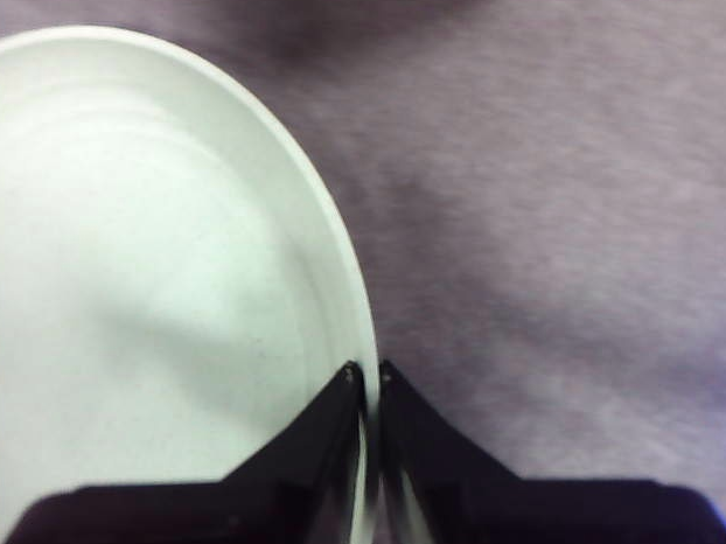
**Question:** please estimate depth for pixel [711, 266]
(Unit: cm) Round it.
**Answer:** It's about 13 centimetres away.

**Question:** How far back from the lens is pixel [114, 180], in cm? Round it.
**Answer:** Around 17 centimetres.

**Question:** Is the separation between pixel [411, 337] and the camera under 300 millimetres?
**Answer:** yes

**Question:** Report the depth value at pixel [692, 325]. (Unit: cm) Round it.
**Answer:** Somewhere near 13 centimetres.

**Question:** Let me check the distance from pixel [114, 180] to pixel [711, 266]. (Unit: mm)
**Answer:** That's roughly 169 millimetres.

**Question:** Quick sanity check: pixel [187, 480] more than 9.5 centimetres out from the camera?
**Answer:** yes

